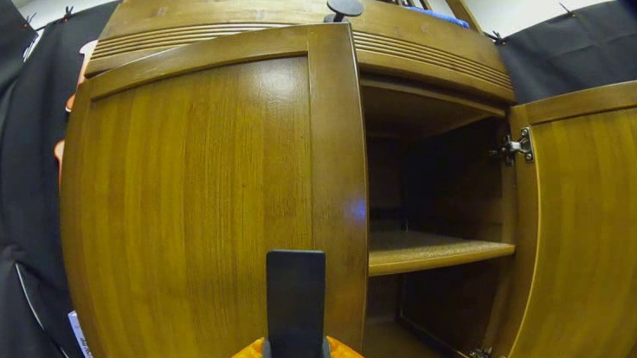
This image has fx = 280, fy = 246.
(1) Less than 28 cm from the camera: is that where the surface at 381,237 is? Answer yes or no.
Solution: no
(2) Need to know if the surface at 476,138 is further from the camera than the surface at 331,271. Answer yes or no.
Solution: yes
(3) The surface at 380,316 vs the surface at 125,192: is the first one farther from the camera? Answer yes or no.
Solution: yes
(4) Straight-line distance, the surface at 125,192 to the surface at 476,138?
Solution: 48.1 cm
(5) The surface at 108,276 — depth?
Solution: 17.5 cm
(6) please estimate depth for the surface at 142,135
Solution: 19.4 cm
